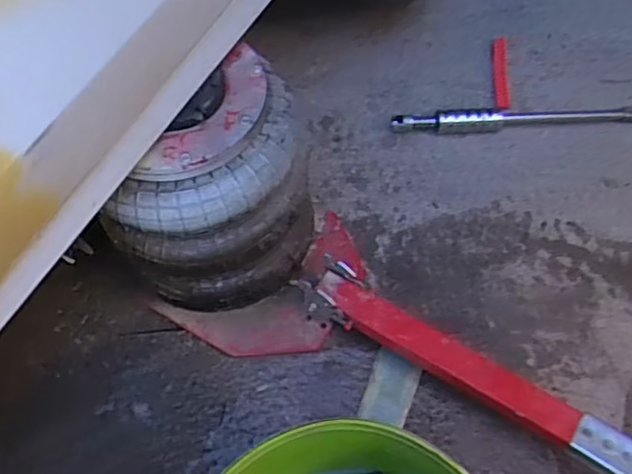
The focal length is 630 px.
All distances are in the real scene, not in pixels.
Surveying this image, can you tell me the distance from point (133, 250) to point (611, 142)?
630 millimetres

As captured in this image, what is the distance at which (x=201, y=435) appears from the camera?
28.69 inches

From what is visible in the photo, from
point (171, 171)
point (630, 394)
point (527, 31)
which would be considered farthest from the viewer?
point (527, 31)

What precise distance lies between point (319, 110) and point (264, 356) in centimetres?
37.3

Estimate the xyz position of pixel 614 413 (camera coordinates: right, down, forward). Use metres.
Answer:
(0.339, 0.201, 0.702)

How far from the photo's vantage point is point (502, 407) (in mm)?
695

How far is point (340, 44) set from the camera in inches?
39.12

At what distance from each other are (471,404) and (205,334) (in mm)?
327

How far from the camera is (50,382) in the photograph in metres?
0.77

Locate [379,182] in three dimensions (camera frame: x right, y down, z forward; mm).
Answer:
(87, -74, 865)

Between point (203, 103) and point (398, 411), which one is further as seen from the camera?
point (398, 411)

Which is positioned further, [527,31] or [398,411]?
[527,31]

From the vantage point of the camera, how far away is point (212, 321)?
30.98 inches

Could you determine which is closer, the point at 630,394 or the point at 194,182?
the point at 194,182

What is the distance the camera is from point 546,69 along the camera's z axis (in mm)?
922

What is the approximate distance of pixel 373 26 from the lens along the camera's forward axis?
0.99 m

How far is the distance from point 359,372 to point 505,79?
0.48 metres

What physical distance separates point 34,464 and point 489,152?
677 mm

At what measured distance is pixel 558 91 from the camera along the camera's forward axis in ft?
2.96

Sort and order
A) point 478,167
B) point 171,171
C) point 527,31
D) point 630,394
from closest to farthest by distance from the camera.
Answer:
point 171,171, point 630,394, point 478,167, point 527,31

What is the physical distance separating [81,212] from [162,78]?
4.96 inches

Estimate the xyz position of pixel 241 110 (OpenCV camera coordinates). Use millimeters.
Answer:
(-67, -113, 574)

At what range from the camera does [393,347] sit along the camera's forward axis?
73.4 cm
